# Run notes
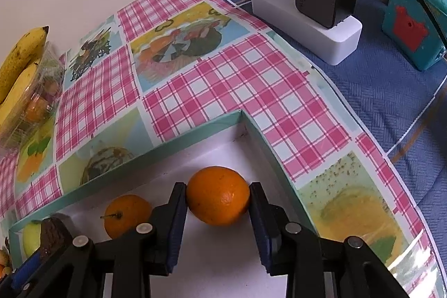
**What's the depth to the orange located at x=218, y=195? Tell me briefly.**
Close to 10.2 cm.

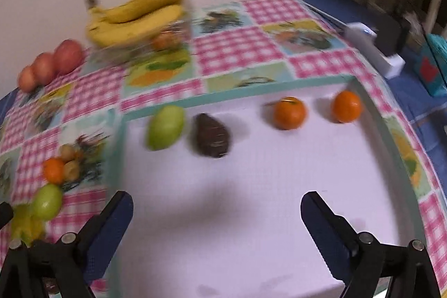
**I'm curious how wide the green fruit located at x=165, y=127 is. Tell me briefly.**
3.7 cm, roughly.

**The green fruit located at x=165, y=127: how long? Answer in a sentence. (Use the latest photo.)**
That's around 5.2 cm.

